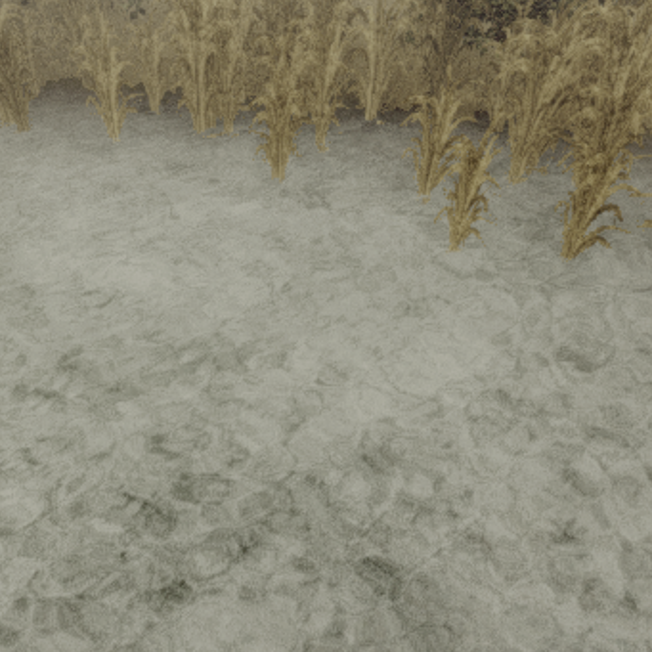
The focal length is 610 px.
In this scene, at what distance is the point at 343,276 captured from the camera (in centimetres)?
618

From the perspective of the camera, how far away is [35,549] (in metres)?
3.60

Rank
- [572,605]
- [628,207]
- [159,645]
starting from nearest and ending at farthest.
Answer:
[159,645] < [572,605] < [628,207]

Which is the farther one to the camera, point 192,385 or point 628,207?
point 628,207

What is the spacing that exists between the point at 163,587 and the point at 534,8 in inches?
328

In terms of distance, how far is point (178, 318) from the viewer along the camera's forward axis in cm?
550

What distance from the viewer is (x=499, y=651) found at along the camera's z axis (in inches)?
137

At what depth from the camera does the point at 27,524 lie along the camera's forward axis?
147 inches

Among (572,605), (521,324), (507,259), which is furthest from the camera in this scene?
(507,259)

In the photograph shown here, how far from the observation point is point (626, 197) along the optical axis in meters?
7.62

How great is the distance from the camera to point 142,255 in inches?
246

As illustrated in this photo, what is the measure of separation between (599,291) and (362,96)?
4.33 meters

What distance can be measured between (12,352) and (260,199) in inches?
136

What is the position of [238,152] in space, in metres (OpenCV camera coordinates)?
(-1.22, -2.29, 8.20)

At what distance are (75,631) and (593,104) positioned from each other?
7.11 m

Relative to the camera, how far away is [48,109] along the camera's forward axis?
9058mm

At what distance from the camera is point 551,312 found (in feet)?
19.4

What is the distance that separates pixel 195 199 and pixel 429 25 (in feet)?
12.7

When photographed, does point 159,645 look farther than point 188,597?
No

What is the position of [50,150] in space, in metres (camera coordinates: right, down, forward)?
(-3.80, -2.42, 8.03)

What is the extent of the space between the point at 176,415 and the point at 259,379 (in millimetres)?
756

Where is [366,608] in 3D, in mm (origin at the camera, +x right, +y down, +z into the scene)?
(214, 1662, 3585)
